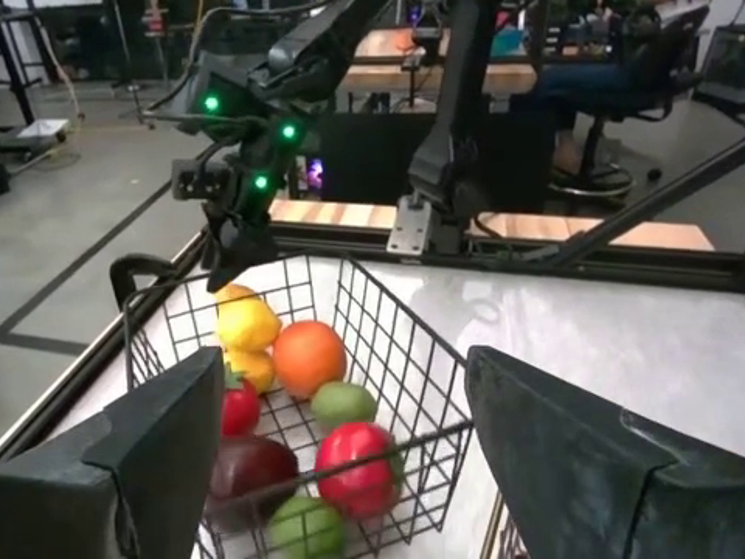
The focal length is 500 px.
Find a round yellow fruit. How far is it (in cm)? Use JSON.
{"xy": [250, 365], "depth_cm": 47.9}
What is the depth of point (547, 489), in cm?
7.8
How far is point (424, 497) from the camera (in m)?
0.41
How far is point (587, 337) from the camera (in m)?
0.56
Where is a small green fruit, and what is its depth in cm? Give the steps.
Pixel: (304, 525)
Edges: (269, 527), (343, 527)
Span in the image = 343 - 269 = 74 px
True span ≈ 5.2 cm
Depth = focal length · true span / span in the image = 500 · 5.2 / 74 = 35.1 cm
